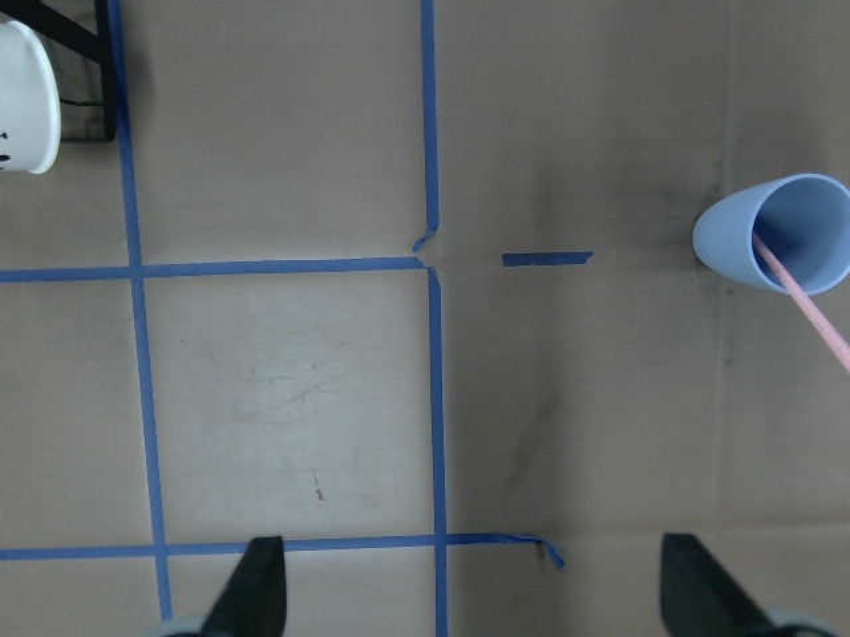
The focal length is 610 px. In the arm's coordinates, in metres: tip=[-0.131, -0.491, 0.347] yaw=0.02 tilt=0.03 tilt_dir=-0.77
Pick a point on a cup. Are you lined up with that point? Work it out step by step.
Cup: at (778, 236)
Where the gripper would land: (435, 337)
Error right in the image ≈ 0.265 m
Error up in the image ≈ 0.080 m
Image right, in the arm's axes = (cos(yaw), sin(yaw)) = (cos(0.02), sin(0.02)) = (1.000, 0.020)
Image up, in the arm's axes = (-sin(yaw), cos(yaw)) = (-0.020, 1.000)
Move = error right × image right + error up × image up = 0.265 × (1.000, 0.020) + 0.080 × (-0.020, 1.000) = (0.263, 0.085) m
New position = tip + move = (-0.131, -0.491) + (0.263, 0.085) = (0.132, -0.406) m
Distance to move = √(0.263² + 0.085²) = 0.276 m
Lined up (within 0.02 m)? 0.276 ≥ 0.02, so no
